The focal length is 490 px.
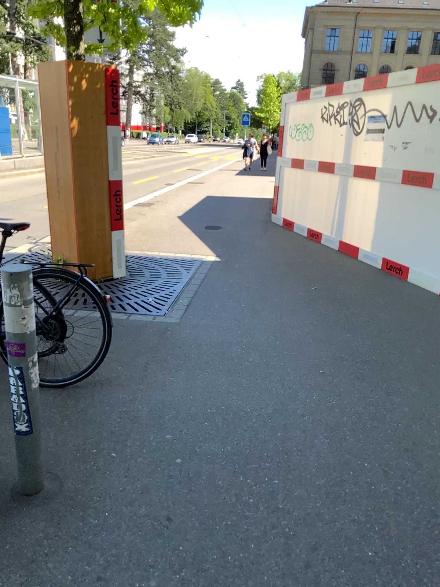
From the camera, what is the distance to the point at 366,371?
3123mm

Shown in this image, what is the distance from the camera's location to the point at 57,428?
2436 mm

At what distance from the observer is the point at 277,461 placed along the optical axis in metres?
2.25

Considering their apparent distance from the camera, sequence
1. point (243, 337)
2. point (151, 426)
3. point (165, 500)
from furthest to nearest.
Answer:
point (243, 337) → point (151, 426) → point (165, 500)

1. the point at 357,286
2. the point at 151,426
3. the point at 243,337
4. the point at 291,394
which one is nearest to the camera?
the point at 151,426

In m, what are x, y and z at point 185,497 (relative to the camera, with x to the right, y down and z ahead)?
(-0.15, 0.85, 2.01)

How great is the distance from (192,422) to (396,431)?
1048 mm

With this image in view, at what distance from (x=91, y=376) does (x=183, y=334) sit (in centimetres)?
89

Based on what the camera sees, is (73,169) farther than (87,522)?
Yes

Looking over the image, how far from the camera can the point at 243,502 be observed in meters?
1.99

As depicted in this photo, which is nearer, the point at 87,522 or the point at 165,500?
the point at 87,522

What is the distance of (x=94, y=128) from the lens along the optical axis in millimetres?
4438

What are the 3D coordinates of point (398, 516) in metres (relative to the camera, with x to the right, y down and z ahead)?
(0.71, 0.89, 1.94)

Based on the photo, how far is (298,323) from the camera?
3.93m

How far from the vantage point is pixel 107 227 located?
4.93 metres

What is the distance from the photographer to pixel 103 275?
4969mm

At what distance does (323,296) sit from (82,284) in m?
2.48

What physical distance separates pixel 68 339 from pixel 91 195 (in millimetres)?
1868

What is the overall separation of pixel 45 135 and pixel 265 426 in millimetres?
3582

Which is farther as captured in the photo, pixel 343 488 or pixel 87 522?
pixel 343 488

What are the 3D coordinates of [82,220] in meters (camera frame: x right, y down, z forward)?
(-1.34, -0.69, 4.72)

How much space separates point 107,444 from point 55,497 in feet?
1.25

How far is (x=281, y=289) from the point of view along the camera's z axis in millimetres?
4758
